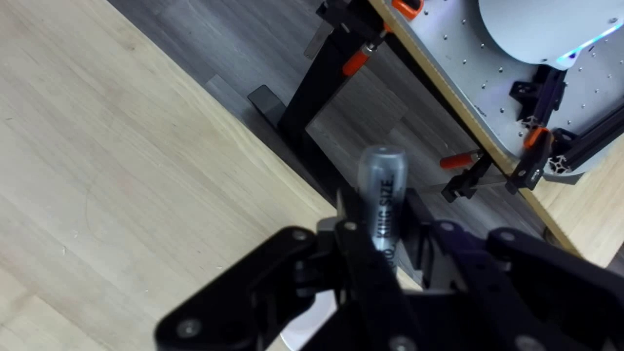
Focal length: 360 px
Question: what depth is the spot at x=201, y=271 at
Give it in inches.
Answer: 13.6 in

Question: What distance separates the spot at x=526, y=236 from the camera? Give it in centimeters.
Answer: 12.1 cm

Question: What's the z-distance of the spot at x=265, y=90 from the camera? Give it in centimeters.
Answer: 118.5 cm

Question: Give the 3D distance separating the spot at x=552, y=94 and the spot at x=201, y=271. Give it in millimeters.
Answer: 472 mm

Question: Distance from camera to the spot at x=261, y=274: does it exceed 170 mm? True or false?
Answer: false

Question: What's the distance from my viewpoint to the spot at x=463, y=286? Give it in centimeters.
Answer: 9.3 cm

